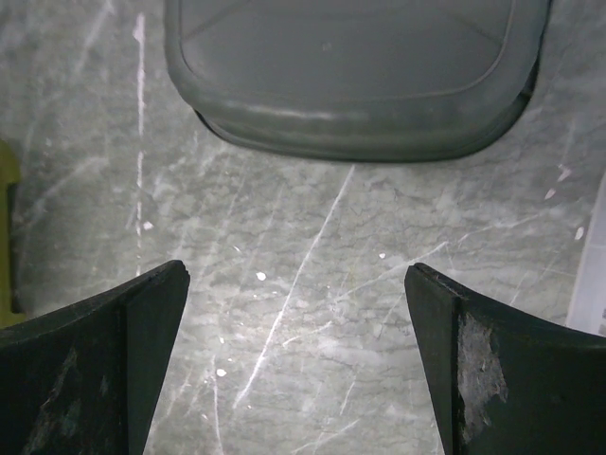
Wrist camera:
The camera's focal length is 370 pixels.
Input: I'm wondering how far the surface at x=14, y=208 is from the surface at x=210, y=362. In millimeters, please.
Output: 247 mm.
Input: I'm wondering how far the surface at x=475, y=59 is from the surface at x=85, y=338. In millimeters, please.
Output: 209 mm.
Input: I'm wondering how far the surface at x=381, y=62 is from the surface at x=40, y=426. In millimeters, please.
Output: 207 mm.
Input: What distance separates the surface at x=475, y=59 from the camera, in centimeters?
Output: 19.4 cm.
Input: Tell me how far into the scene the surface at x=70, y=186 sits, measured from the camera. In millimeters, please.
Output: 341 mm.
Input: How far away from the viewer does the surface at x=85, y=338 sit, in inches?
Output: 3.1 in.
